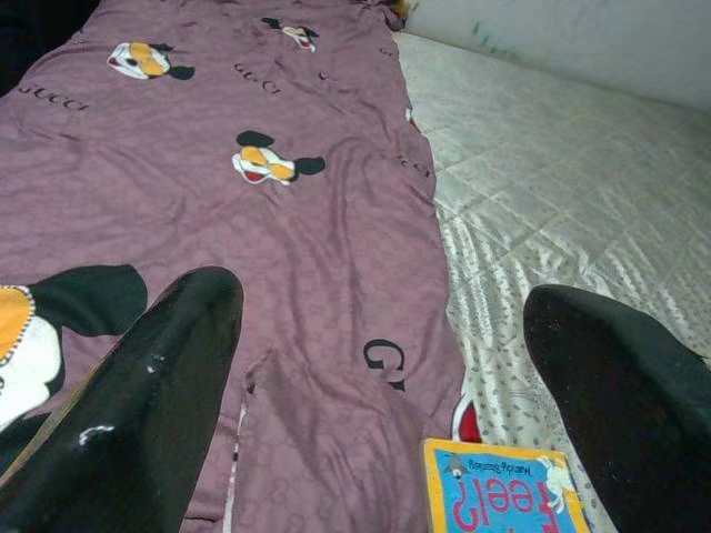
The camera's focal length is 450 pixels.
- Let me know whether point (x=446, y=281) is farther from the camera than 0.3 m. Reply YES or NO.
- YES
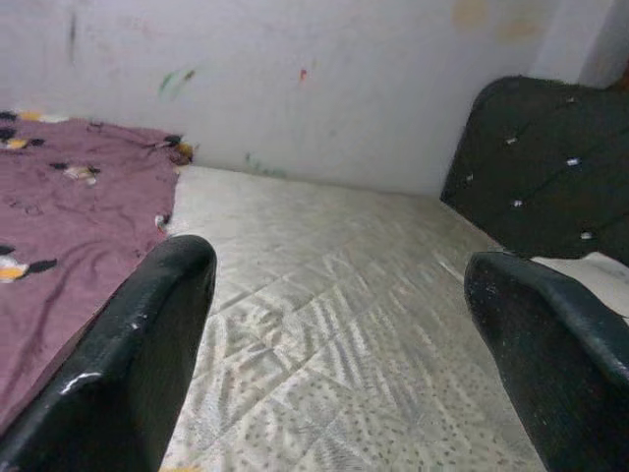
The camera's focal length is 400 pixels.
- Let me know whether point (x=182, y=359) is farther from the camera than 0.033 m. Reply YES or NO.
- YES
